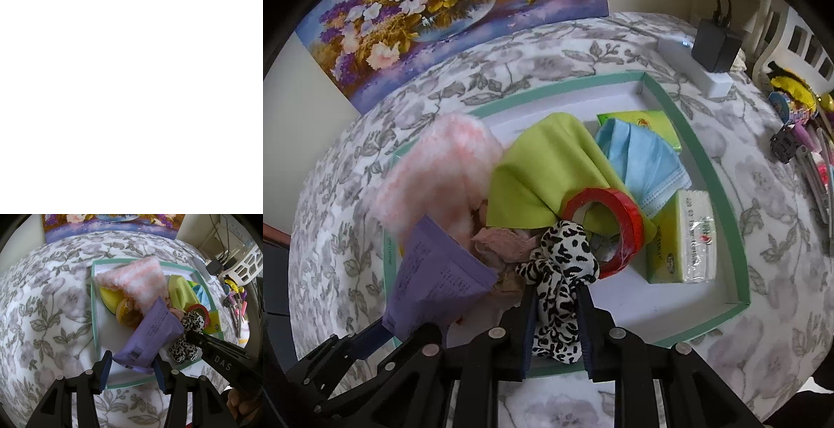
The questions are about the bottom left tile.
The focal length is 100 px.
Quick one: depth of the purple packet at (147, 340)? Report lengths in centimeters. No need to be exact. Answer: 11 cm
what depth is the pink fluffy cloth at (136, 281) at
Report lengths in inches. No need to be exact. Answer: 4 in
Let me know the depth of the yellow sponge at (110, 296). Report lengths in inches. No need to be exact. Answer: 6 in
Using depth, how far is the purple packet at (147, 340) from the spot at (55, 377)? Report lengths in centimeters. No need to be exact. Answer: 17 cm
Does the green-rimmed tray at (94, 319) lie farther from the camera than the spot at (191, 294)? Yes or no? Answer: No
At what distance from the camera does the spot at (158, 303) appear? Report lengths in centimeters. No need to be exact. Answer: 11 cm
